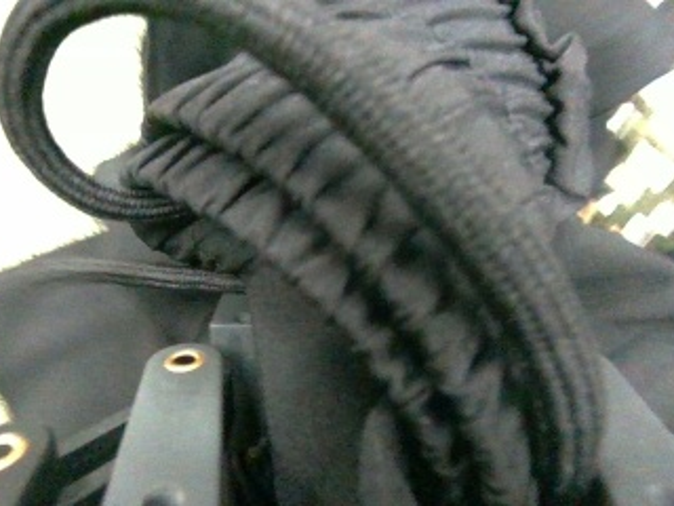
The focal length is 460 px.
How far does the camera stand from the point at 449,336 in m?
0.058

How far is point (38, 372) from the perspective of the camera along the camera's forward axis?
13.4cm

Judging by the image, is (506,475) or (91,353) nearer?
(506,475)

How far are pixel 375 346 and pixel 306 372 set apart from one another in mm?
15

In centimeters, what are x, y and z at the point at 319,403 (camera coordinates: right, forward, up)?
(-0.3, 6.9, -2.3)

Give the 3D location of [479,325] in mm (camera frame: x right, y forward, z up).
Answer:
(18, 59, -9)

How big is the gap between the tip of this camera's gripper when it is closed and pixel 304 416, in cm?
4.8

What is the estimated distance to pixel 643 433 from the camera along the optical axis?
6.3cm

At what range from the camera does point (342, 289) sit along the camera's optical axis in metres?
0.060

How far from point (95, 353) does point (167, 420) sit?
87 millimetres

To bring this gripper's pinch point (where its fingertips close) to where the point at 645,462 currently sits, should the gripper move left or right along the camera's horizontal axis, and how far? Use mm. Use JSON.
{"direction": "right", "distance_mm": 34}

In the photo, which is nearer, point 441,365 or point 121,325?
point 441,365

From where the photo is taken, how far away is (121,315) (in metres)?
0.138

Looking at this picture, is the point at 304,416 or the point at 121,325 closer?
the point at 304,416

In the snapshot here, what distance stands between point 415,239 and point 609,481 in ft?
0.120

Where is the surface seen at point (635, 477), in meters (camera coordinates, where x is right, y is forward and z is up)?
(0.035, 0.056, -0.027)

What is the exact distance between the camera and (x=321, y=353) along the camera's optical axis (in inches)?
2.69

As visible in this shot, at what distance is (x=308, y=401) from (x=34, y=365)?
11.1cm

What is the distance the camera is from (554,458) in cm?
5.8

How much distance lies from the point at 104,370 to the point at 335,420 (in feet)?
0.311

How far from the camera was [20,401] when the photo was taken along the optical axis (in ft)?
0.429

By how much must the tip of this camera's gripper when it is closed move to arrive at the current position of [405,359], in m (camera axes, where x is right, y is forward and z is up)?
(0.005, -0.054, -0.006)

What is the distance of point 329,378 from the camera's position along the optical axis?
6.8cm

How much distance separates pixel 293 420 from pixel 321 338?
0.014m
